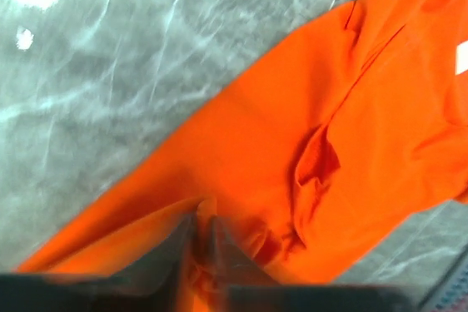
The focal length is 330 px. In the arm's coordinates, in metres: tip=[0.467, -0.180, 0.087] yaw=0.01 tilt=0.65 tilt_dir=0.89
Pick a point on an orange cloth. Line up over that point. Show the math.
Orange cloth: pixel (351, 130)
Spot straight below the gripper: (161, 174)
Gap right in the image ≈ 0.138 m
Gap up in the image ≈ 0.020 m
Image right, in the arm's axes = (cos(yaw), sin(yaw)) = (cos(0.01), sin(0.01)) = (1.000, 0.010)
Image up, in the arm's axes = (-sin(yaw), cos(yaw)) = (-0.010, 1.000)
Move = gap right * image right + gap up * image up = 0.138 * (1.000, 0.010) + 0.020 * (-0.010, 1.000) = (0.138, 0.021) m
New position = tip + move = (0.467, -0.180) + (0.138, 0.021) = (0.605, -0.159) m
Length of the move = sqrt(0.138^2 + 0.021^2) = 0.140 m
Lined up already (within 0.02 m)? 0.140 >= 0.02, so no
